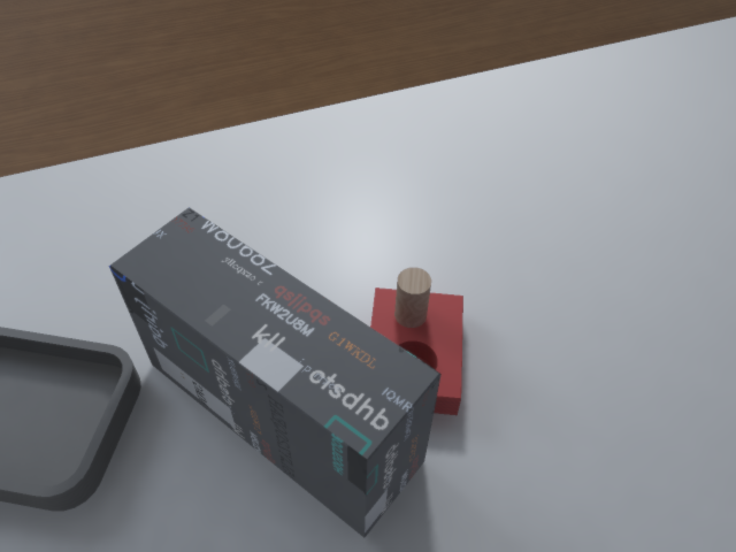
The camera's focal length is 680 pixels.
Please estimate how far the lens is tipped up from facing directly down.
Roughly 39 degrees
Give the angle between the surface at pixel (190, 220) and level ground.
Roughly 0 degrees
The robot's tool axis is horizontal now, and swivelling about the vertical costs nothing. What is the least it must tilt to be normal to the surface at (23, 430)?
Roughly 90 degrees
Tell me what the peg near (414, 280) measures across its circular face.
Roughly 22 mm
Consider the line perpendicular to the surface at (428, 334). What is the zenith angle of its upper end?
Roughly 0 degrees
